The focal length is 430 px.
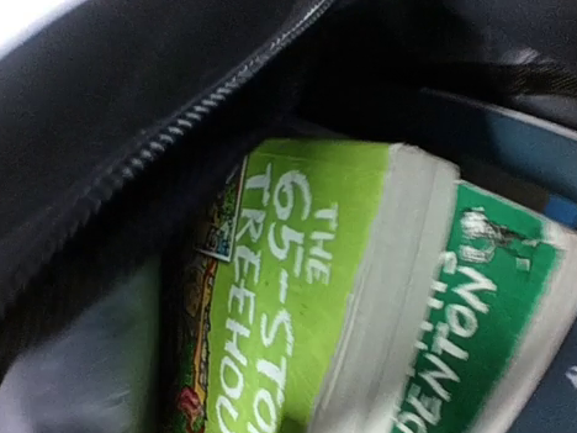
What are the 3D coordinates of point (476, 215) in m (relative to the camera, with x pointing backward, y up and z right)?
(-0.097, 0.001, 0.046)

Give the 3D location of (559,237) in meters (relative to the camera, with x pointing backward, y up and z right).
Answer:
(-0.083, -0.004, 0.062)

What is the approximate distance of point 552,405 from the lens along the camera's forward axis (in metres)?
0.094

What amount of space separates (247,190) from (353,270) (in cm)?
4.3

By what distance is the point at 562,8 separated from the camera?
84 mm

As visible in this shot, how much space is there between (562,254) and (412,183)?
0.130 ft

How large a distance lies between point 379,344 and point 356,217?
32mm

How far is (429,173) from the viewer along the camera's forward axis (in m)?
0.095

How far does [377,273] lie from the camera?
0.094 m

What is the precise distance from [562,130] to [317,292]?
87 millimetres

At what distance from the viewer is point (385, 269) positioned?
9.5cm

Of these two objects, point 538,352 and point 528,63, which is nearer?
point 538,352

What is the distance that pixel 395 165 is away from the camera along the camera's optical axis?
0.297 feet

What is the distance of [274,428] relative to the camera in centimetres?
10.4

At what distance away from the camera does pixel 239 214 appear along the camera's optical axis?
0.402 feet

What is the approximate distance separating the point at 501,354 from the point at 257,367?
64mm

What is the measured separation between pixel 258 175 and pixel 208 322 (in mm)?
48

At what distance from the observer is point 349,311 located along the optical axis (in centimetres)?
9.4

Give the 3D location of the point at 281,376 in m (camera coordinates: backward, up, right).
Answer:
(-0.105, -0.041, -0.002)
